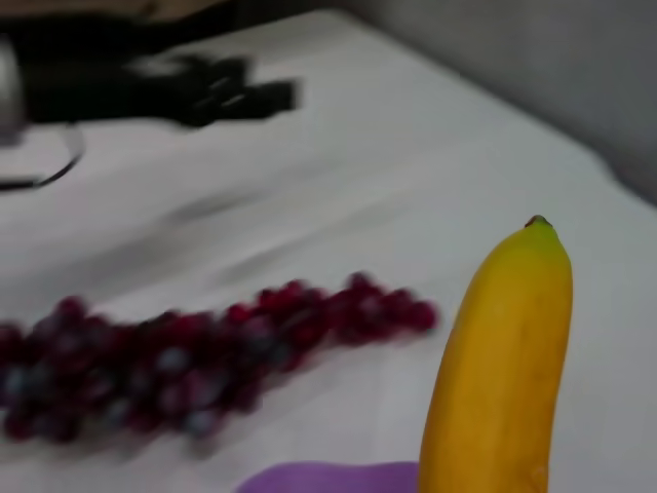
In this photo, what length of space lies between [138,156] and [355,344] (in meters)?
0.275

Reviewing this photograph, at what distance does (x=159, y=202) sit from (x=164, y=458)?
0.751 feet

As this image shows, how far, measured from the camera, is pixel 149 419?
1.044ft

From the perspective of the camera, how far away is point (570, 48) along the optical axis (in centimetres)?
60.7

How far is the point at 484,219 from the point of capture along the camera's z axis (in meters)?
0.507

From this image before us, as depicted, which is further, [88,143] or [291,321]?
[88,143]

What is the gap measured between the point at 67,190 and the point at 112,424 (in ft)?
0.869

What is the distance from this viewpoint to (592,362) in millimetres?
403

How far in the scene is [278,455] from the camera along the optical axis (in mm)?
341

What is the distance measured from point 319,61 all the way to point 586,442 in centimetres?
50.0

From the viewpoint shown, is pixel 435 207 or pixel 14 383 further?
pixel 435 207

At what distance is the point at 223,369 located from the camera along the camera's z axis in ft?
1.047

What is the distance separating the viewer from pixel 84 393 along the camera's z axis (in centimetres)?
29.0

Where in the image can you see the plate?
[330,479]

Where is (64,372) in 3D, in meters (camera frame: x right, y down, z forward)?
(-0.123, 0.056, 0.284)

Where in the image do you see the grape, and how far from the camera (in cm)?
[195, 359], 31.6 cm

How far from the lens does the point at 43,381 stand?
28.3 centimetres

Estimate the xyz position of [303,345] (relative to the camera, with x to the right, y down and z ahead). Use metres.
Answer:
(-0.018, 0.056, 0.356)

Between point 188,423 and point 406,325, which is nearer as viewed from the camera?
point 188,423

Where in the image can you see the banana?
(501, 359)
